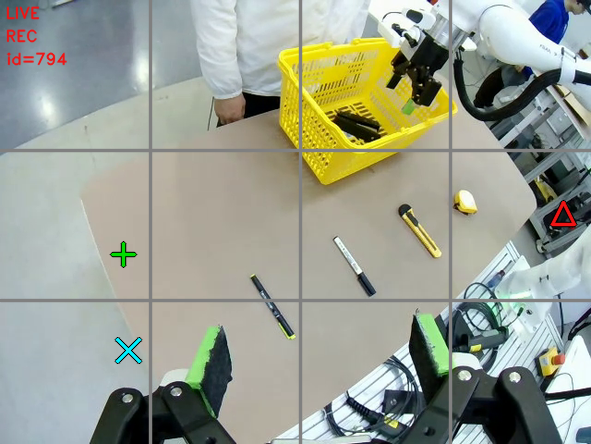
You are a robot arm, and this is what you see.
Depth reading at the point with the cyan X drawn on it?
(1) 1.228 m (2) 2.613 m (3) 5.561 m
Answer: 1
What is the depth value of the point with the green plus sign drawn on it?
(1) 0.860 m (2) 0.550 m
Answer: 2
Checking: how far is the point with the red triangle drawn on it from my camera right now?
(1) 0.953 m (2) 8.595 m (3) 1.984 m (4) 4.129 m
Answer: 3
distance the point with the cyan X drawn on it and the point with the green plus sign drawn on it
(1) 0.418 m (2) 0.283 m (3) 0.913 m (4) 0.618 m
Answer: 3
